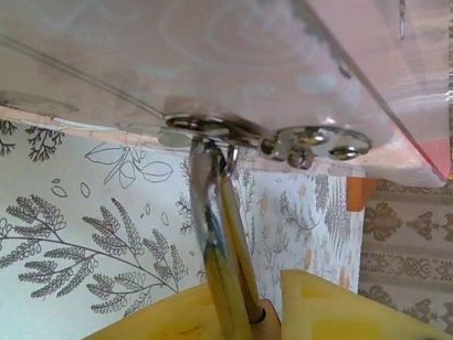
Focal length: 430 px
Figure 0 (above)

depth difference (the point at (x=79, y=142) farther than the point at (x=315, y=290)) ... 54 millimetres
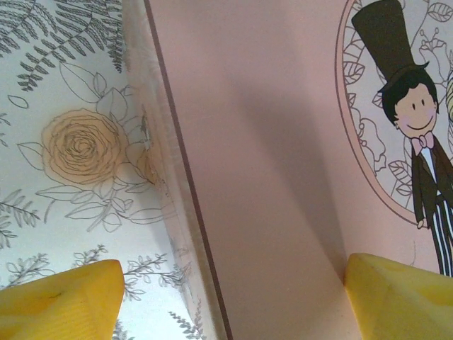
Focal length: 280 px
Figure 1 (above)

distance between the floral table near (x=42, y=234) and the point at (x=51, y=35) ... 100 millimetres
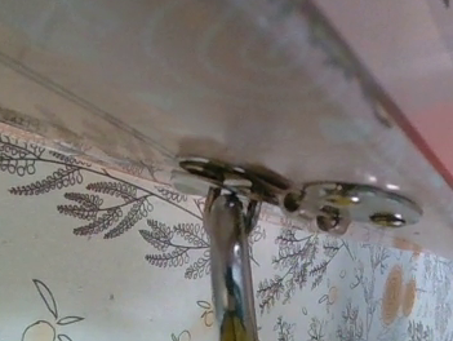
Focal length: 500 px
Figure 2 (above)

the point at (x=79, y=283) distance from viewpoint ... 122 millimetres
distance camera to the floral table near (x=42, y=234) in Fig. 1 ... 133 millimetres
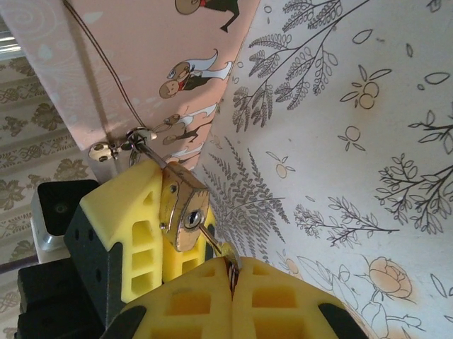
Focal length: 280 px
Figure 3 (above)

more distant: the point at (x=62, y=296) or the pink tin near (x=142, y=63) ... the point at (x=62, y=296)
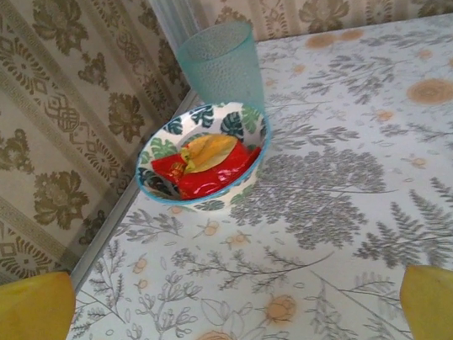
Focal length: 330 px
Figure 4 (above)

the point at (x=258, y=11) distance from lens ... 482 millimetres
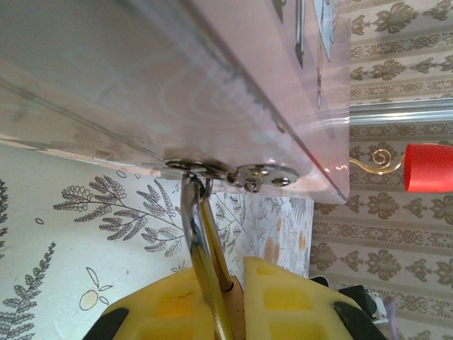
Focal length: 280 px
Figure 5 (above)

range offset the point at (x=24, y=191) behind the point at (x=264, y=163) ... 20 millimetres
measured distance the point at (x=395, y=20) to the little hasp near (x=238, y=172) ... 609 millimetres
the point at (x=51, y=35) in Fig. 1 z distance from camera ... 139 millimetres
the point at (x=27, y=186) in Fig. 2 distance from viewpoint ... 110 millimetres
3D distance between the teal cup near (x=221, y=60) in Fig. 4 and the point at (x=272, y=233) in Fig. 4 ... 158 millimetres
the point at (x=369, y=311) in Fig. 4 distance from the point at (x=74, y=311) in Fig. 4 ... 177 millimetres
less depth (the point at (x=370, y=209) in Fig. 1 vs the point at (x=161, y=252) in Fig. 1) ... the point at (x=370, y=209) in Fig. 1
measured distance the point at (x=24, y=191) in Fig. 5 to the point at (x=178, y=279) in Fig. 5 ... 60 millimetres
